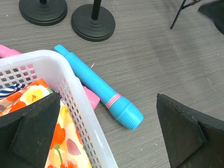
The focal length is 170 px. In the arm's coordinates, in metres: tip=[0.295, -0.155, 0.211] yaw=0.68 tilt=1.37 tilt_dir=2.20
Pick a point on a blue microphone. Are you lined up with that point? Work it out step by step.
Blue microphone: at (94, 81)
Where the gripper would land, going straight down: (94, 119)
Error right in the picture ≈ 0.005 m
Error up in the picture ≈ 0.092 m
Picture right, in the arm's axes = (cos(yaw), sin(yaw)) = (cos(0.68), sin(0.68)) = (0.778, 0.629)
Picture up, in the arm's axes = (-sin(yaw), cos(yaw)) = (-0.629, 0.778)
Move = error right × picture right + error up × picture up = 0.005 × (0.778, 0.629) + 0.092 × (-0.629, 0.778) = (-0.054, 0.075) m
Target = tip + move = (0.295, -0.155) + (-0.054, 0.075) = (0.241, -0.080) m
Distance to move = √((-0.054)² + 0.075²) = 0.092 m
Lined up (within 0.02 m)? 0.092 ≥ 0.02, so no
